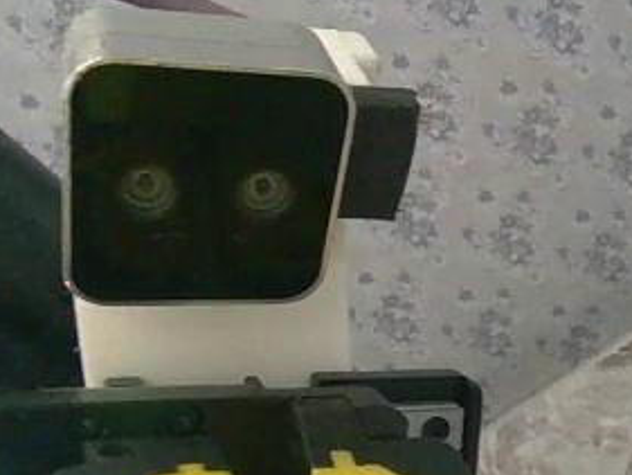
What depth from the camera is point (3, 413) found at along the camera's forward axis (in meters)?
0.13

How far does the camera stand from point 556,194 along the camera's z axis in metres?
0.69

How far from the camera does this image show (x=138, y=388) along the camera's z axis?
13.8 cm

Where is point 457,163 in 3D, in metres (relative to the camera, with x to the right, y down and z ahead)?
(0.110, -0.057, 0.674)

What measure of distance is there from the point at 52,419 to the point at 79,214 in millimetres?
32

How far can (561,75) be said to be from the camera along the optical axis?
0.66 metres

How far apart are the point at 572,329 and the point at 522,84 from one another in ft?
0.72

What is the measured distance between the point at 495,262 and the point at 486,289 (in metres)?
0.02

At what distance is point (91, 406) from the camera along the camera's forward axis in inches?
5.18

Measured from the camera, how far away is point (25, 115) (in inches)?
24.58

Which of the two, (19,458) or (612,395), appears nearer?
(19,458)

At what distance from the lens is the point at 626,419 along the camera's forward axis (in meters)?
0.61

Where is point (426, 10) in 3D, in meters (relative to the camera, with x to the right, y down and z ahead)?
(0.079, -0.162, 0.631)

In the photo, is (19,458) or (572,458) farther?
(572,458)

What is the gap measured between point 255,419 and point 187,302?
23mm

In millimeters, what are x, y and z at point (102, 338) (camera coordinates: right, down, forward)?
(-35, 17, 145)

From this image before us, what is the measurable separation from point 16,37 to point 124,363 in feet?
1.68

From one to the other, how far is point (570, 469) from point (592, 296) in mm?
176

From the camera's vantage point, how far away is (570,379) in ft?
2.24

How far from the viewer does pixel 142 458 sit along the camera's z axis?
0.391ft
